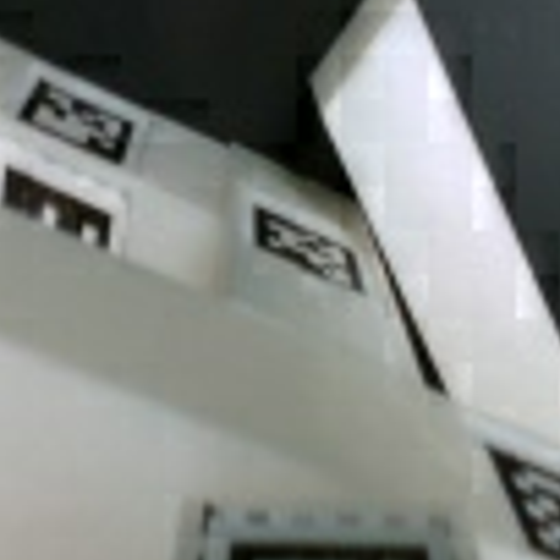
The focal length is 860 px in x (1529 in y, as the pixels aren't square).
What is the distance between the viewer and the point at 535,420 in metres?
0.171

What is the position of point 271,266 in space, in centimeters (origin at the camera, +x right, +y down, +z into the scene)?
(-0.1, -0.1, 14.8)

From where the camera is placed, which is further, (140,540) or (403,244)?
(403,244)

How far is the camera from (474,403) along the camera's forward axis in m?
0.169

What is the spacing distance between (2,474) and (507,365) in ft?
0.349

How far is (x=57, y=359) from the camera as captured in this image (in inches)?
3.69

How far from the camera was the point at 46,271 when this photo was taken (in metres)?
0.108

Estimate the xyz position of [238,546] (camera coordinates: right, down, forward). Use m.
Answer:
(-0.004, 0.014, 0.080)

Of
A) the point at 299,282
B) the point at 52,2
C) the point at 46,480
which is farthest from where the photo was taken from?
the point at 52,2

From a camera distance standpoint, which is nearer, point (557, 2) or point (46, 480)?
point (46, 480)

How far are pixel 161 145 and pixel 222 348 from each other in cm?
7.3

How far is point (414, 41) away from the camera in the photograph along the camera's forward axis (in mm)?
160

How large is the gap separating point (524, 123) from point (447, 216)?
0.041m

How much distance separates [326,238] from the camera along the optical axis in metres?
0.169

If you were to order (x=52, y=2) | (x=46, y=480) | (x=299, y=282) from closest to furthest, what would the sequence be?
(x=46, y=480) < (x=299, y=282) < (x=52, y=2)

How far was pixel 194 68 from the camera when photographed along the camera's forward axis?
0.190 m

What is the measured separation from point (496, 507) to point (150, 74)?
0.353ft

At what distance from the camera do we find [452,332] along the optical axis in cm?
16.8

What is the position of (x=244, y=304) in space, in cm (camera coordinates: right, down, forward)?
(-0.5, 0.2, 12.9)

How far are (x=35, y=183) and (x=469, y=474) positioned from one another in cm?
8.9

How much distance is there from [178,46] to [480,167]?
0.067 metres

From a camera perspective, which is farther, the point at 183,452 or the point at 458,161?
the point at 458,161

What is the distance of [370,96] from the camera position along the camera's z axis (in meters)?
0.161
